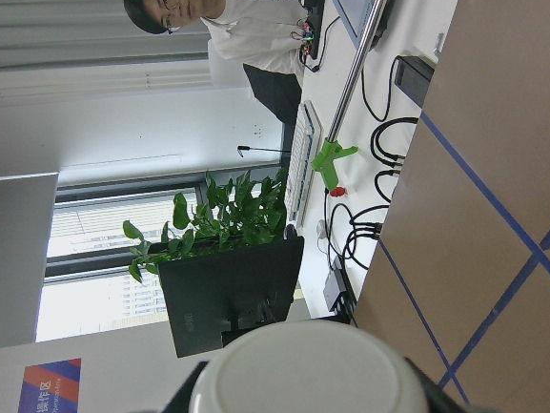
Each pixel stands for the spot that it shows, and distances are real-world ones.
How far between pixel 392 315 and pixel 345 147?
17.16 inches

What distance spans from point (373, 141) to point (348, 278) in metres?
0.488

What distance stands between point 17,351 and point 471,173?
2.686 metres

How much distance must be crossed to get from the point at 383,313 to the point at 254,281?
13.72 inches

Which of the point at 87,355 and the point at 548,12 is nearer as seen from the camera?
the point at 548,12

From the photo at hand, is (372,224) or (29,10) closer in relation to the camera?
(372,224)

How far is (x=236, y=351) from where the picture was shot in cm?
12.3

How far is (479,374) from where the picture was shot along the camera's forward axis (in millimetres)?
518

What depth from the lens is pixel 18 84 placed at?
318.6 centimetres

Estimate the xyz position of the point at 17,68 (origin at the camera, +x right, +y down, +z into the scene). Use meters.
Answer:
(-1.836, -0.987, 3.149)

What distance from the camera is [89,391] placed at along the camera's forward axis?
2.283 meters

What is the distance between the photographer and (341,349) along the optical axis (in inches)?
4.88

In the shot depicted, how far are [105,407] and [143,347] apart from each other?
364 mm

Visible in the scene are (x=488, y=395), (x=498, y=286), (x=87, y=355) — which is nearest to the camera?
(x=498, y=286)

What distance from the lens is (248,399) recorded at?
109 mm

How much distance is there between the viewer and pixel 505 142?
1.431 ft

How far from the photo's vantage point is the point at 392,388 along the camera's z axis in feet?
0.363

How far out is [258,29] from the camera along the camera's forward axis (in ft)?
4.842

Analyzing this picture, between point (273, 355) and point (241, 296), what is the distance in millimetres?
940

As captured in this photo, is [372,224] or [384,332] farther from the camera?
[372,224]

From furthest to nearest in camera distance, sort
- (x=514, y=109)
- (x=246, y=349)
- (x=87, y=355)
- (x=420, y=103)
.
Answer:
(x=87, y=355) > (x=420, y=103) > (x=514, y=109) > (x=246, y=349)

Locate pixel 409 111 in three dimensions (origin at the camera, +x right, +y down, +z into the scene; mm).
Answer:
(222, -157, 738)

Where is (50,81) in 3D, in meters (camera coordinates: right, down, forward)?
(-1.635, -0.912, 3.229)
